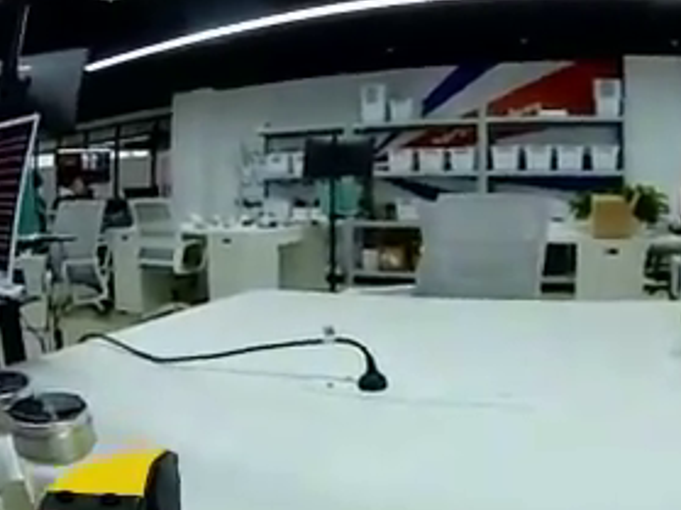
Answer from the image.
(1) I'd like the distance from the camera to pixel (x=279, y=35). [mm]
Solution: 4986 millimetres.
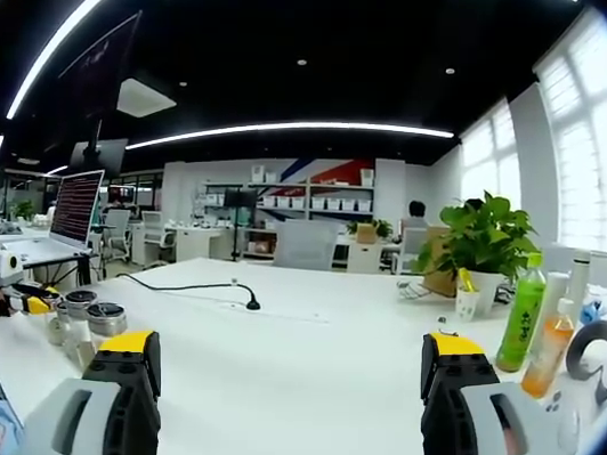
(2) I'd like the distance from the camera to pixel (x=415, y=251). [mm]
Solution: 2271 millimetres.
